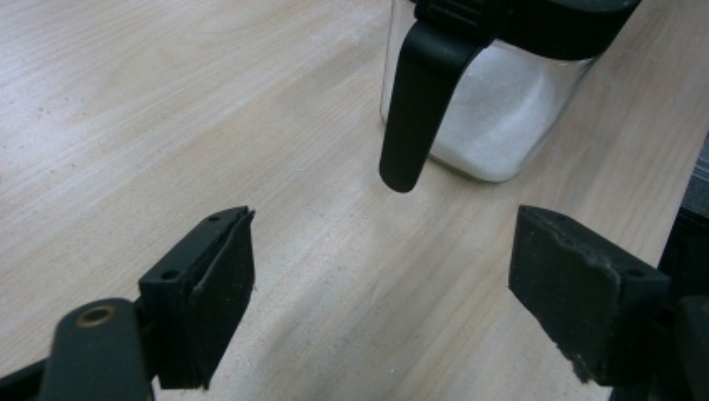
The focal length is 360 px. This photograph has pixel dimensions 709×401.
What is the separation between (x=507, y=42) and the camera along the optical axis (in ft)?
0.348

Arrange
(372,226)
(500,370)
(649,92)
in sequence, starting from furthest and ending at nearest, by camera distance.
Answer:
(649,92) → (372,226) → (500,370)

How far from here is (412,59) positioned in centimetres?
10.4

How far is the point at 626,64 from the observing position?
220mm

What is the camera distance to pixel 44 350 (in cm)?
11.7

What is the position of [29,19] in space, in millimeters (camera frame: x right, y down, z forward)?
(-196, -109, 218)

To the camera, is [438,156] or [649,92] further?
[649,92]

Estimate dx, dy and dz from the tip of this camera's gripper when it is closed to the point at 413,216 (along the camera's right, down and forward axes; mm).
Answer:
(15, -1, 40)

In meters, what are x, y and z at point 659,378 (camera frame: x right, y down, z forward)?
(0.052, 0.031, 0.062)

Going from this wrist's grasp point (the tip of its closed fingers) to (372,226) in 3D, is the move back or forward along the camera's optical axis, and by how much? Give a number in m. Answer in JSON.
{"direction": "forward", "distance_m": 0.036}

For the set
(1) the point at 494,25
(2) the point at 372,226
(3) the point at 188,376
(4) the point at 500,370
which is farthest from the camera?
(2) the point at 372,226

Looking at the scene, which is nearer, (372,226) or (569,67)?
(569,67)

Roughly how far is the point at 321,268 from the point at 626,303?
9.7cm

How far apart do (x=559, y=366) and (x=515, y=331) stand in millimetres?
17

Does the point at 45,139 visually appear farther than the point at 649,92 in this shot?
No

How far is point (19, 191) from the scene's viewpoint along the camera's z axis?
151mm

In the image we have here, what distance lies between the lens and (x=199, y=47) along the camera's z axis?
0.210 metres

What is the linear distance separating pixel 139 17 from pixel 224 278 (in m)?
0.222

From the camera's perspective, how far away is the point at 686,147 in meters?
0.183

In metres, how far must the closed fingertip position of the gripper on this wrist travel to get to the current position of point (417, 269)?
0.036

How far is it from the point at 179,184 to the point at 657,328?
0.162 metres

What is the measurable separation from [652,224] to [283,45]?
208 millimetres

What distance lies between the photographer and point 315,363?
0.120 metres

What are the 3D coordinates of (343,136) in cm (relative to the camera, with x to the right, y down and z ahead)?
(-0.5, -3.1, 17.6)

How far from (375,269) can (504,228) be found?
2.29 inches

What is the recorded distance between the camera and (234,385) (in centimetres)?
11.5

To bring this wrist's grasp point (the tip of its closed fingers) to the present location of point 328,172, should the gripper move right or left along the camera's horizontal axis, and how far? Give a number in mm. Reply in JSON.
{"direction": "left", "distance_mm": 21}
